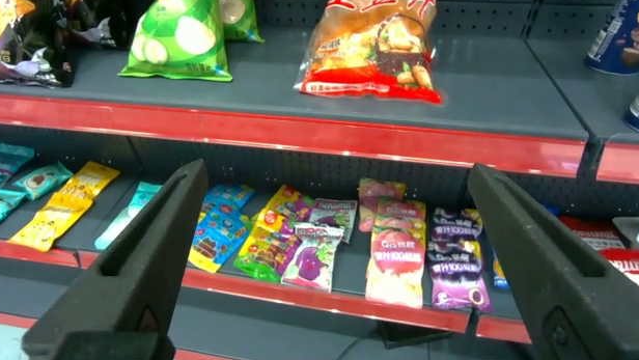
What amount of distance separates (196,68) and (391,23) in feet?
0.857

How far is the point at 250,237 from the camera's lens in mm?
743

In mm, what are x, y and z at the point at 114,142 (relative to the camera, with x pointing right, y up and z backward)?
(-553, 100, -915)

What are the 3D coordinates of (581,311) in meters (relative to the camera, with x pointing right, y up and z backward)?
(0.058, -0.029, -0.075)

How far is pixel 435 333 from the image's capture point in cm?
94.6

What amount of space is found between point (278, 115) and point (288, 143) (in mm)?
35

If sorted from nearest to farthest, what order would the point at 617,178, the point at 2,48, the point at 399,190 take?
the point at 617,178 → the point at 2,48 → the point at 399,190

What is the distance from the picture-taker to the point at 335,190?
2.870ft

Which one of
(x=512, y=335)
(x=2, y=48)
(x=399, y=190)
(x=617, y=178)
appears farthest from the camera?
(x=399, y=190)

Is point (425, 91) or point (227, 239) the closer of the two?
point (425, 91)

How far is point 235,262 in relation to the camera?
696 mm

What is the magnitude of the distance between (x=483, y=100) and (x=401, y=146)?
13.0 cm

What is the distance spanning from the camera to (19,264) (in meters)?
1.242

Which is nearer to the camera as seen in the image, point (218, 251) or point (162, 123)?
point (162, 123)

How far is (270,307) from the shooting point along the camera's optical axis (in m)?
1.009

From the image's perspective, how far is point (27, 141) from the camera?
982 millimetres

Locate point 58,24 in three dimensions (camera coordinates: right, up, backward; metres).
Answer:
(-0.381, 0.227, -0.498)

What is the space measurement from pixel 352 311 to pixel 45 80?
2.058 ft

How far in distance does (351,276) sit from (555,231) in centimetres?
62.4

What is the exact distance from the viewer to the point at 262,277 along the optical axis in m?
0.679

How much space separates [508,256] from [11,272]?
1.666 metres

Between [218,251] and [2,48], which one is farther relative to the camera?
[218,251]

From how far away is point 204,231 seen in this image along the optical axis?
73.5 centimetres
